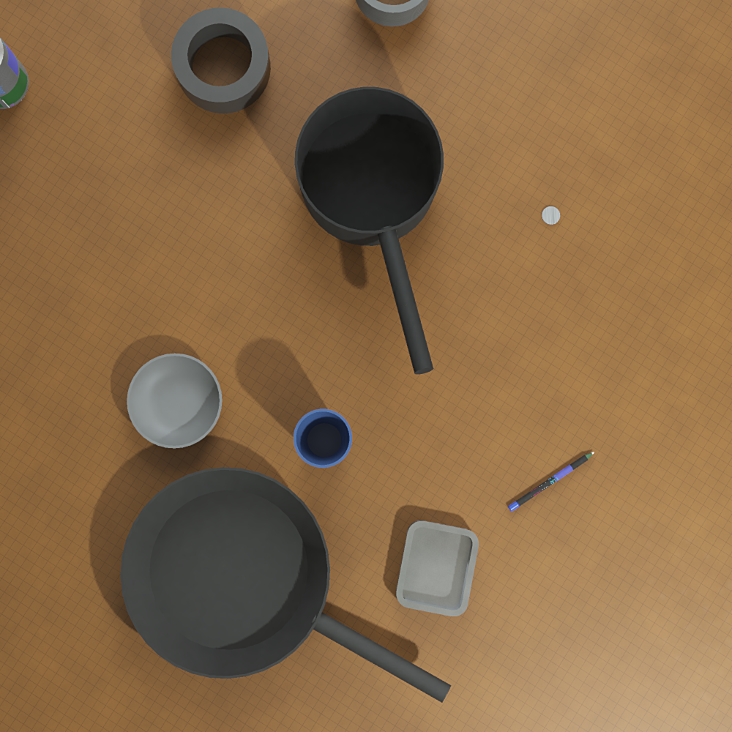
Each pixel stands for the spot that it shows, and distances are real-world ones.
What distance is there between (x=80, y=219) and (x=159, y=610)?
0.476 m

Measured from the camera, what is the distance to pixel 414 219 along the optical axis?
4.847 feet

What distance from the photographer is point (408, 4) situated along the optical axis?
1530mm

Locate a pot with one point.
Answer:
[373, 183]

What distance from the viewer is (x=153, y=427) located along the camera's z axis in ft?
4.998

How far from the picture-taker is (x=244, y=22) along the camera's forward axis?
60.06 inches

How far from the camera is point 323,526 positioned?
60.07 inches

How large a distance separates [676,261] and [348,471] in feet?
1.539

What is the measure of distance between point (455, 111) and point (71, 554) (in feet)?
2.305

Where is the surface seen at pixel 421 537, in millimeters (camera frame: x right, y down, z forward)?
(65, 203, 1523)

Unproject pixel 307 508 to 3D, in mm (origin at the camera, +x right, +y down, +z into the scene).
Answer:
(-68, 164, 1483)

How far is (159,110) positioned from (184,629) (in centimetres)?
62.1

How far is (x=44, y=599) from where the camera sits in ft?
4.971

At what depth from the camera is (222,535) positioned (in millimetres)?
1520

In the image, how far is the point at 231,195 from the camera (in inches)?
61.30
